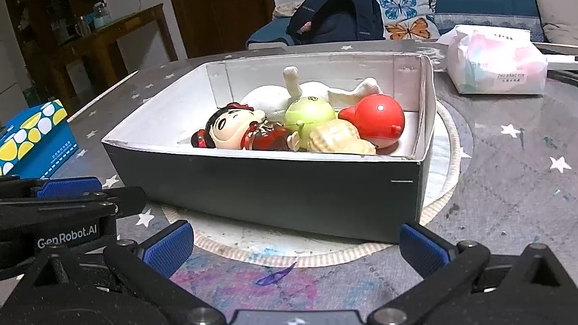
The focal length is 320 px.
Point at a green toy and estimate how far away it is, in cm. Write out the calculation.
Pixel: (307, 113)
Edge pixels: (294, 131), (324, 100)
Apparent size = √((324 - 294)² + (131 - 100)²) = 43 px
True size ≈ 4.0 cm
Depth = focal length · true size / apparent size = 320 · 4.0 / 43 = 29.8 cm
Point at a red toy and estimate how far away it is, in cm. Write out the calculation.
Pixel: (378, 117)
Edge pixels: (359, 102), (399, 137)
Apparent size = √((399 - 359)² + (137 - 102)²) = 53 px
True size ≈ 4.7 cm
Depth = focal length · true size / apparent size = 320 · 4.7 / 53 = 28.4 cm
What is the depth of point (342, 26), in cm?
129.0
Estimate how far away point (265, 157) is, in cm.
19.4
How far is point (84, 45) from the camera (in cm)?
182.8
